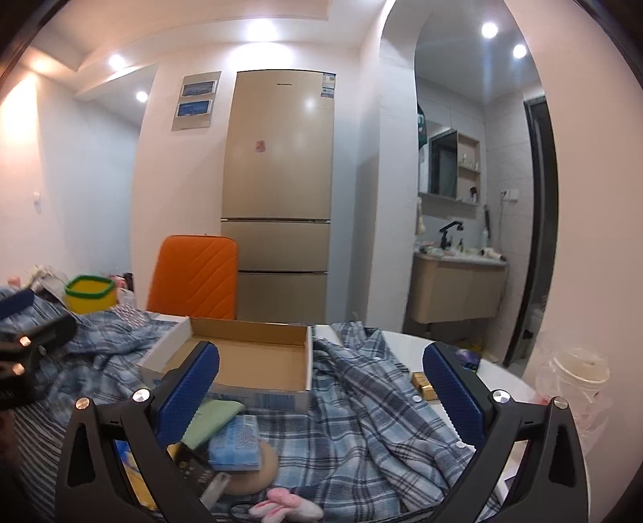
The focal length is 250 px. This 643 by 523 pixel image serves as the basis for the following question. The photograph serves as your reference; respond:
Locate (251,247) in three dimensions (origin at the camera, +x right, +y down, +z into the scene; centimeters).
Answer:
(-32.3, -11.0, 110.7)

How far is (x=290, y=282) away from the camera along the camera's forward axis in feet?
3.81

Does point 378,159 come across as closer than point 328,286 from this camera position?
Yes

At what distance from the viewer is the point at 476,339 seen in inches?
71.88

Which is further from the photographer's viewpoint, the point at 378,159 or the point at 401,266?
the point at 401,266

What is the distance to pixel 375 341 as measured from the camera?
439mm

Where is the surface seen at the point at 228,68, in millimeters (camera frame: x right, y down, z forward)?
(-698, -1524, 1288)

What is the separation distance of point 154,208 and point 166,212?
120 mm

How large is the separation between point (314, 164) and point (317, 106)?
1.025ft

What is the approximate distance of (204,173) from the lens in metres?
1.46

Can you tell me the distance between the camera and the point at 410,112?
1.13m

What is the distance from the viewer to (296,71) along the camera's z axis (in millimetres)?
948

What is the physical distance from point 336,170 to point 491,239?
54.82 inches

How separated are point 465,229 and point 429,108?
3.436 ft

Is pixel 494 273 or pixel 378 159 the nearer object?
pixel 378 159

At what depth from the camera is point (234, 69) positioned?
1.30 m

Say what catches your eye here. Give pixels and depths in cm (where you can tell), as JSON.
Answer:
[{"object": "rumpled blue plaid shirt", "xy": [362, 419], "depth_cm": 25.2}, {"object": "shallow empty cardboard box", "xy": [249, 361], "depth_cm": 37.2}, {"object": "pink plush toy", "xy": [281, 503]}, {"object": "pale green pouch", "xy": [213, 416], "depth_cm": 19.3}, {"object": "blue tissue pack", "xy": [237, 443], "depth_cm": 15.8}]

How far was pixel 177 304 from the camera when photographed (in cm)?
71.4
